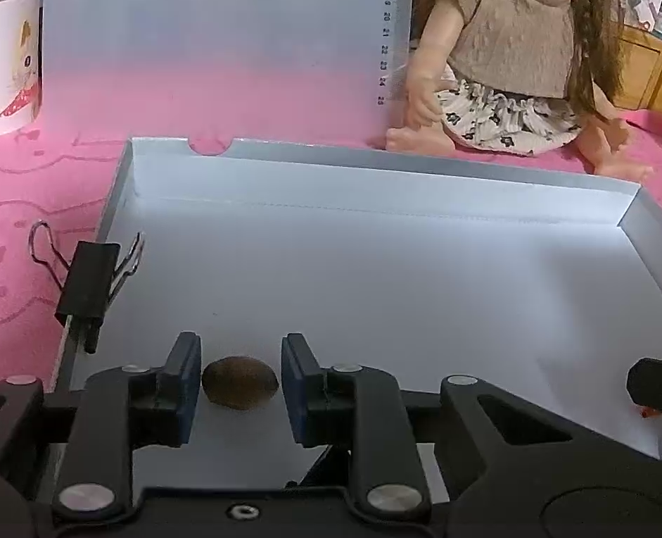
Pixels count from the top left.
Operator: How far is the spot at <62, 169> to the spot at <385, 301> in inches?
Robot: 7in
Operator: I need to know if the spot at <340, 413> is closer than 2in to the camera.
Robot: no
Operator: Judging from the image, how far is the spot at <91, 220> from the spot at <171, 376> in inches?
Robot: 6in
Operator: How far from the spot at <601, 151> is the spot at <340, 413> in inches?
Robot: 13in
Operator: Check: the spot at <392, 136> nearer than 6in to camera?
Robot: no
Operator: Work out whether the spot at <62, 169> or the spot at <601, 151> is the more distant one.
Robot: the spot at <601, 151>
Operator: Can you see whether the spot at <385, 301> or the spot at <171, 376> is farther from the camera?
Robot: the spot at <385, 301>
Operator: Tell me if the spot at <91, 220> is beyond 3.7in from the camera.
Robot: yes
